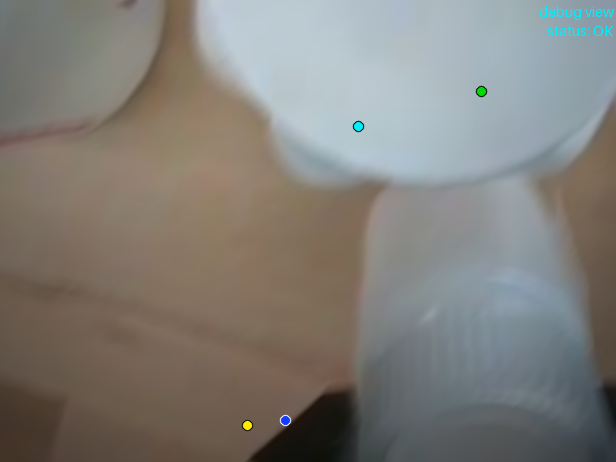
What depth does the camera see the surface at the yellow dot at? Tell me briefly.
Its depth is about 324 mm.

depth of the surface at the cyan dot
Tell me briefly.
Its depth is about 73 mm.

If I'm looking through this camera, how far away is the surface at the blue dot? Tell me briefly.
It's 322 mm away.

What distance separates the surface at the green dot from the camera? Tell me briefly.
Roughly 71 mm.

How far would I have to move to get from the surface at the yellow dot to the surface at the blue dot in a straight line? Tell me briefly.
approx 15 mm

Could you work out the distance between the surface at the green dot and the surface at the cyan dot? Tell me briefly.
Roughly 11 mm in a straight line.

